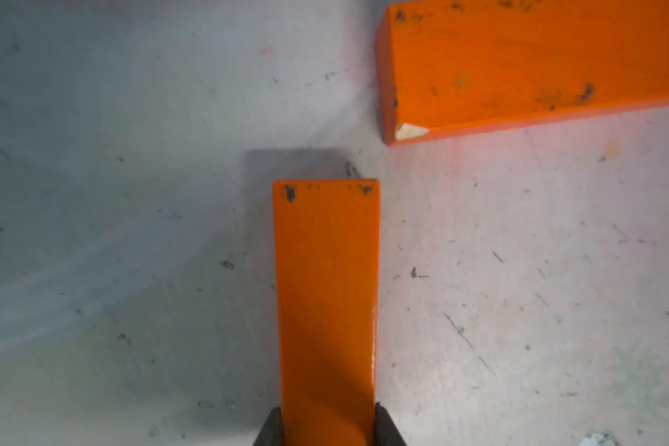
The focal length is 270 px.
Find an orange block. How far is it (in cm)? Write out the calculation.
Location: (335, 401)
Opposite edges: (279, 332), (375, 331)
Size in pixels = √((375 − 279)² + (332 − 331)²) = 96 px
Physical size ≈ 2.7 cm
Depth = focal length × physical size / size in pixels = 270 × 2.7 / 96 = 7.6 cm
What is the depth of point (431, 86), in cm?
7.0
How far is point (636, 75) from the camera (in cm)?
7.2
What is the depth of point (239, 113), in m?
0.079
